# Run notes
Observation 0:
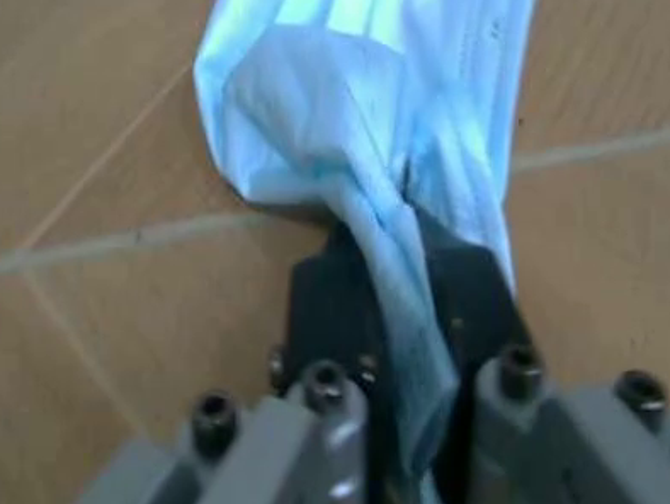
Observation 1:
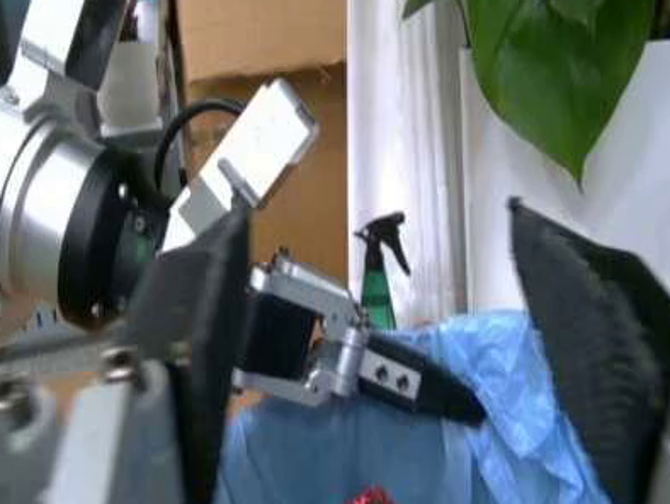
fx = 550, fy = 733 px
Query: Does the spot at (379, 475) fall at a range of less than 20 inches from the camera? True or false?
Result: true
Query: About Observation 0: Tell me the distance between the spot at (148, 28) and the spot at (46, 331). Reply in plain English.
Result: They're about 3.0 inches apart.
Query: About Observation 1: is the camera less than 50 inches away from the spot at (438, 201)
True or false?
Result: true
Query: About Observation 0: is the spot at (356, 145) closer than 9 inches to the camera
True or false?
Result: true
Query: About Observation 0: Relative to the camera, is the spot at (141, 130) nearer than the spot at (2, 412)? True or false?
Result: false
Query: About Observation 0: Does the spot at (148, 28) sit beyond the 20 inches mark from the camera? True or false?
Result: false
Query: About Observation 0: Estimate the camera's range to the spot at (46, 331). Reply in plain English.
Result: Close to 5.5 inches.
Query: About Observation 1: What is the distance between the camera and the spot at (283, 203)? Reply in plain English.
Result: It's about 44.2 inches away.
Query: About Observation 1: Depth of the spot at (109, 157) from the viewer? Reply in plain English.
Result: The depth is 9.8 inches.
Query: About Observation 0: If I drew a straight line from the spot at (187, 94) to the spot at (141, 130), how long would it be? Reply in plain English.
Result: I'd say 0.6 inches.
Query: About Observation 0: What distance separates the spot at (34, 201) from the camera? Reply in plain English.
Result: It's 5.9 inches away.
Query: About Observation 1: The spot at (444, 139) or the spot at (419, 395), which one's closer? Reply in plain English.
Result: That would be the spot at (419, 395).
